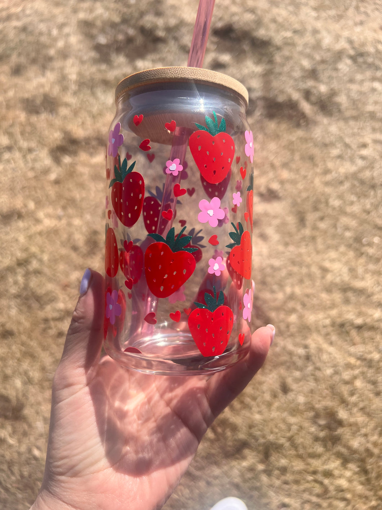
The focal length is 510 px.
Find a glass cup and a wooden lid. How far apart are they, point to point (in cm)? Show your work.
Glass cup: pixel (177, 223), depth ≈ 24.8 cm
Wooden lid: pixel (182, 77), depth ≈ 23.8 cm
Gap in the image plane ≈ 6.7 cm
Depth gap = 24.8 - 23.8 = 1.0 cm
Straight-line distance = sqrt(gap in the image plane^2 + depth gap^2) = sqrt(6.7^2 + 1.0^2) = 6.8 cm
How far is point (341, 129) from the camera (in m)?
0.330
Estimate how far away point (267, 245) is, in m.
0.330
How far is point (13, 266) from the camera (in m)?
0.341
